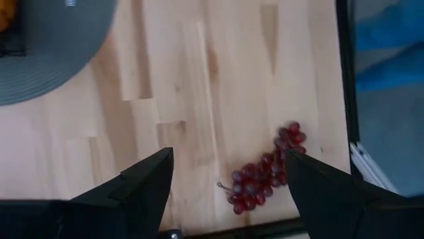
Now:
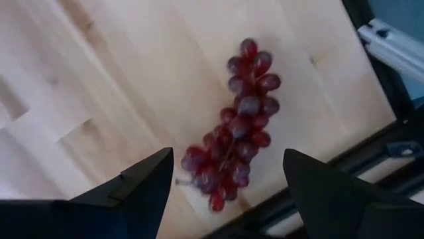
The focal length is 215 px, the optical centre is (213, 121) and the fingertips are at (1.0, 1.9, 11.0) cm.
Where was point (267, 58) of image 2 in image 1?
[304, 138]
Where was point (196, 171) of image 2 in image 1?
[241, 181]
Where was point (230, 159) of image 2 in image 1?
[260, 183]
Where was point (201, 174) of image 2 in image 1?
[244, 185]
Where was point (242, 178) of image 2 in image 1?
[264, 198]
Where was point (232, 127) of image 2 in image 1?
[271, 165]
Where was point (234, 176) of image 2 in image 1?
[258, 195]
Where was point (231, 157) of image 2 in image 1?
[261, 182]
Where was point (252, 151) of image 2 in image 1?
[278, 184]
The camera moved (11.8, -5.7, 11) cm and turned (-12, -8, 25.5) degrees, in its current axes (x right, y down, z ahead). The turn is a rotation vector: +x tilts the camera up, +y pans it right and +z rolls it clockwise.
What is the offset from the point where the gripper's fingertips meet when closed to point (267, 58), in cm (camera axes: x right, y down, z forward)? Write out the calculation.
Match in image 1: (304, 138)
Lens distortion: small
With the camera's turn undone = (304, 138) rotated by (12, 8, -25.5) degrees = (332, 41)
Parallax in x = 332 - 267 = 65 px
Pixels from centre = 332 - 213 = 119 px
Depth = (focal length * move right - pixels from centre * move ahead) / parallax = (215 * 11.8 - 119 * 11) / 65 = (2537 - 1309) / 65 = 1228 / 65 = 18.9 cm
Right of the camera = (x - centre x) * depth / focal length = (267 - 213) * 18.9 / 215 = 4.7 cm
Down from the camera = (y - centre y) * depth / focal length = (58 - 121) * 18.9 / 215 = -5.5 cm
From the fingertips = (right, down, depth) - fingertips = (4.7, -5.5, 18.9) - (1.0, 1.9, 11.0) = (3.7, -7.4, 7.9) cm
If I closed now, would that point be between the fingertips? no
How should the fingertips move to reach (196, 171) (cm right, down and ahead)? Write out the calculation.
Match in image 1: (241, 181)
Lens distortion: small
With the camera's turn undone = (241, 181) rotated by (12, 8, -25.5) degrees = (284, 113)
Parallax in x = 284 - 196 = 88 px
Pixels from centre = 284 - 213 = 71 px
Depth = (focal length * move right - pixels from centre * move ahead) / parallax = (215 * 11.8 - 71 * 11) / 88 = (2537 - 781) / 88 = 1756 / 88 = 20.0 cm
Right of the camera = (x - centre x) * depth / focal length = (196 - 213) * 20.0 / 215 = -1.6 cm
Down from the camera = (y - centre y) * depth / focal length = (171 - 121) * 20.0 / 215 = 4.7 cm
From the fingertips = (right, down, depth) - fingertips = (-1.6, 4.7, 20.0) - (1.0, 1.9, 11.0) = (-2.6, 2.8, 9.0) cm
If I closed now, would that point be between the fingertips? no
